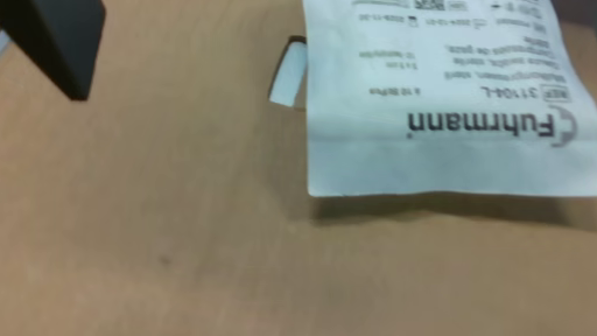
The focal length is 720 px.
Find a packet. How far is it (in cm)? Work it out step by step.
Location: (446, 60)
Edges: (308, 62), (566, 53)
Size in the image = √((566 − 308)² + (62 − 53)²) = 258 px
Physical size ≈ 6.7 cm
Distance from the camera = focal length × physical size / size in the image = 720 × 6.7 / 258 = 18.7 cm
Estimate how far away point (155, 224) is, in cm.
17.5
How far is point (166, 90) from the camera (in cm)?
20.2
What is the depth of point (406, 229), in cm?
17.7
